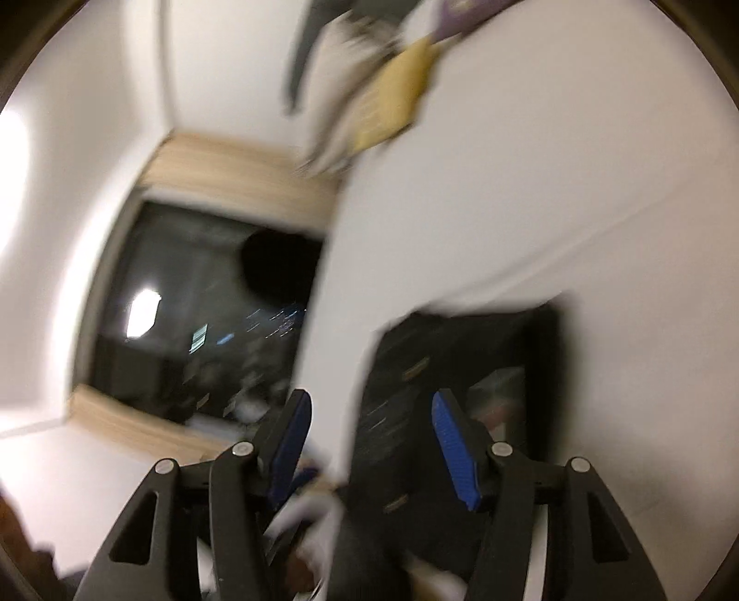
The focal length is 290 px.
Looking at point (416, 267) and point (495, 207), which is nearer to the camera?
point (495, 207)

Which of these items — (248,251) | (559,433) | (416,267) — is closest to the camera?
(559,433)

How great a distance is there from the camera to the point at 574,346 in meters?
0.183

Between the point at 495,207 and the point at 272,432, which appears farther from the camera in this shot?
the point at 495,207

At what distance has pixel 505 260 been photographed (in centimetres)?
27.6

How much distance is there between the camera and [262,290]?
2.375 metres

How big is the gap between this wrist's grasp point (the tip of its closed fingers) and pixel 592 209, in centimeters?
23.4

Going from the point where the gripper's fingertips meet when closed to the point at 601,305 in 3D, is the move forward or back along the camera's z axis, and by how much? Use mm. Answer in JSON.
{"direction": "forward", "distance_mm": 35}

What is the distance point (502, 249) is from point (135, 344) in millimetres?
3489

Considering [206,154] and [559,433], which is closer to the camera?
[559,433]

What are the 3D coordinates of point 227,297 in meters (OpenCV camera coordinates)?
(-1.583, -0.233, 2.847)

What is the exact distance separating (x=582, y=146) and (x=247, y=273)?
8.247ft

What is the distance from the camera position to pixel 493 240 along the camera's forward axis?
0.304 meters

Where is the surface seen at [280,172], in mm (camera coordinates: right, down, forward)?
(-1069, -1718, 2906)

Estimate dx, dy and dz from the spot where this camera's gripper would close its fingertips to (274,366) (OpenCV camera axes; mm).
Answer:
(-1096, 507, 2910)

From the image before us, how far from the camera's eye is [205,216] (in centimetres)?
269.6

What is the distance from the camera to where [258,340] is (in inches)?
117.27

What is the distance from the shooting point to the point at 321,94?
122.1 cm

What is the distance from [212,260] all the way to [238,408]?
5.607ft

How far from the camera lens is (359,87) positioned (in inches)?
45.94

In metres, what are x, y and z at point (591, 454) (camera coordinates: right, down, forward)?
(0.157, 0.097, 0.138)

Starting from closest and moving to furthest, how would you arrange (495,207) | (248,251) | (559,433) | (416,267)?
(559,433), (495,207), (416,267), (248,251)

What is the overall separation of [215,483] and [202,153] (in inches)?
146.74

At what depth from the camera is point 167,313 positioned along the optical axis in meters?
2.542

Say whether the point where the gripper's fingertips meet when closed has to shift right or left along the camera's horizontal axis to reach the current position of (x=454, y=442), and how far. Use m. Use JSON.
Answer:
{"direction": "right", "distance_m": 0.027}

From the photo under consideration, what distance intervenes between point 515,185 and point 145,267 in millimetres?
3474

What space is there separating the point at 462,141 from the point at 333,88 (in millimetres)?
1260
